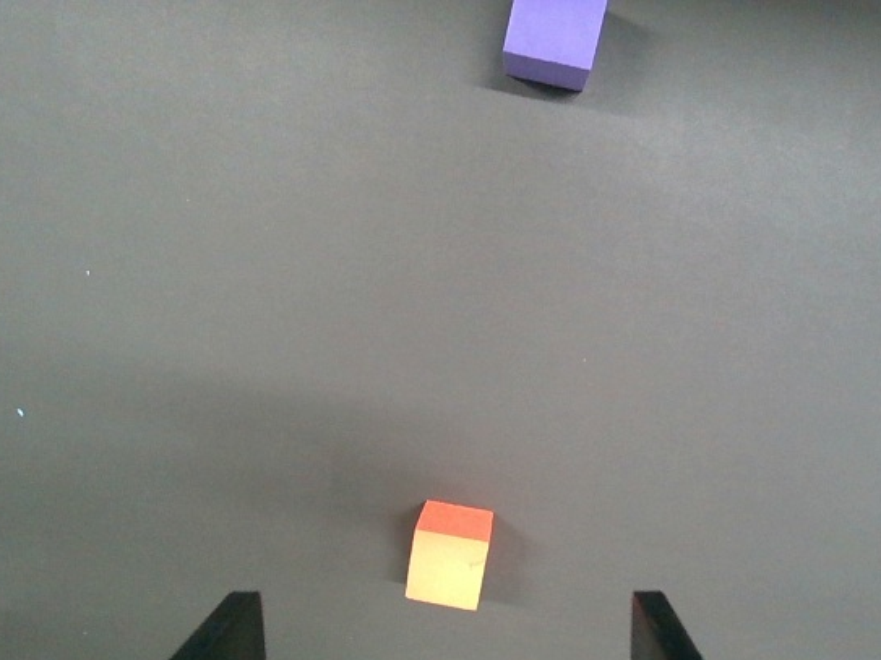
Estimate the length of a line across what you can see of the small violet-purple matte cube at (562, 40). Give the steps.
Real size ≈ 6.0 cm
Edge pixels: (507, 29), (596, 47)
Apparent size = sqrt((596 - 507)^2 + (47 - 29)^2) = 91 px
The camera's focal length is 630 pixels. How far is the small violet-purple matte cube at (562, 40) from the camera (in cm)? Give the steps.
Depth = focal length * real size / apparent size = 630 * 6.0 / 91 = 41.5 cm
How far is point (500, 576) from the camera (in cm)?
56.3
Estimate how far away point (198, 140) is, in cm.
50.1
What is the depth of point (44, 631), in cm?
61.0
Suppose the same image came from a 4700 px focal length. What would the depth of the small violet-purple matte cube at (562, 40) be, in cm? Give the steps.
Depth = focal length * real size / apparent size = 4700 * 6.0 / 91 = 309.9 cm
